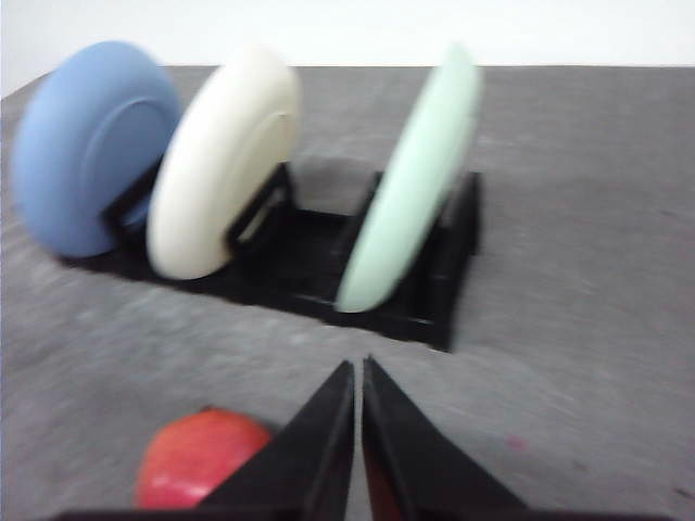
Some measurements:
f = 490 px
Question: If someone blew on the fruit near column 197, row 450 from the side facing the middle of the photo, which way would it drift in the image, left or right?
Answer: Left.

Question: Moving sideways at a steady speed, the white plate near column 237, row 129 would exit the picture slowest by heading which way, left or right?
Answer: Right.

